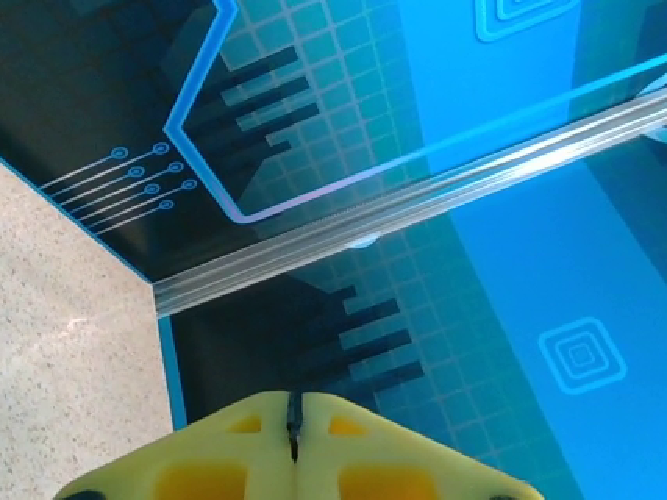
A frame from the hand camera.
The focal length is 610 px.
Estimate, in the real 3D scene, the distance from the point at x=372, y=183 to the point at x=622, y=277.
32.0 centimeters

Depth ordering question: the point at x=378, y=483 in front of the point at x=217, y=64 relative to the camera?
Yes

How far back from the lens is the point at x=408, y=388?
75.4 centimeters

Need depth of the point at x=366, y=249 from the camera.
84.2 centimeters

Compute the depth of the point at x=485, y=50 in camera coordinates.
66.0 centimeters

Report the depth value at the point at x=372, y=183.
80.6 centimeters

